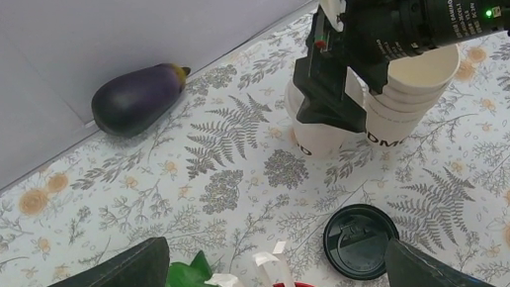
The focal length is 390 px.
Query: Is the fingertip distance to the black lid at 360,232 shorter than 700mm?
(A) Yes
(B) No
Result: (A)
